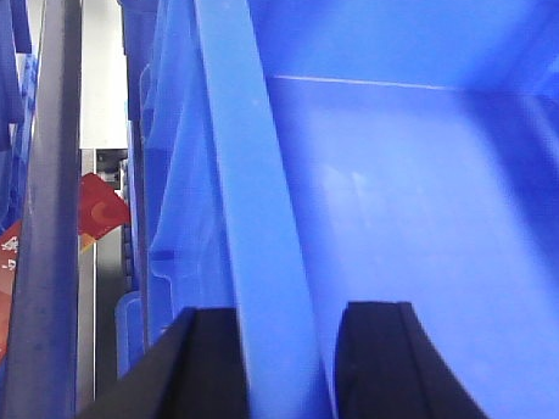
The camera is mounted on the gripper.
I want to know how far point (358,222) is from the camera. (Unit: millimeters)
Roughly 334 millimeters from the viewpoint.
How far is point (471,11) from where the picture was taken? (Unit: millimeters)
Depth: 352 millimeters.
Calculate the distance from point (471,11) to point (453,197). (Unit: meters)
0.113 meters
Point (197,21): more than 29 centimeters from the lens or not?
no
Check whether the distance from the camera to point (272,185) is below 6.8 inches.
yes
